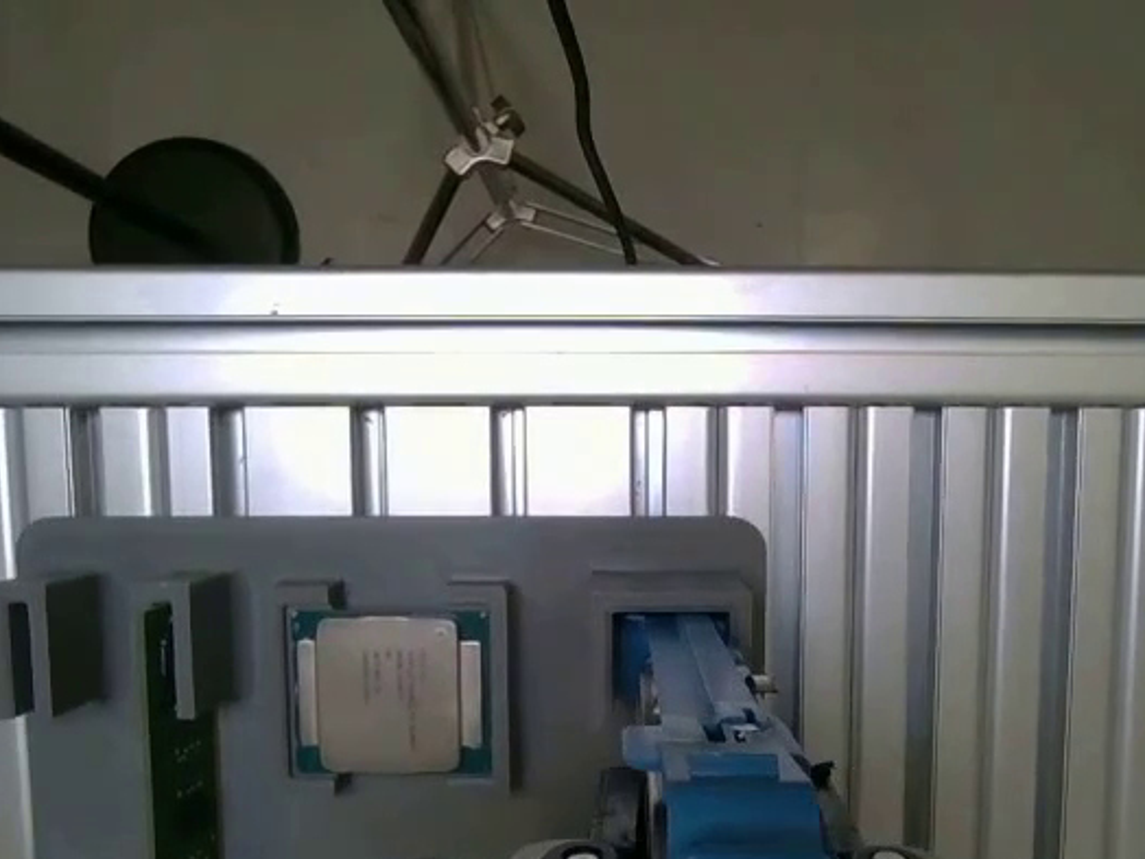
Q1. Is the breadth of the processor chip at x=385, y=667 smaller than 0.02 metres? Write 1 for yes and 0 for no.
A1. 0

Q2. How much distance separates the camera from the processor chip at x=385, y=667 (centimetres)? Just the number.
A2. 22.6

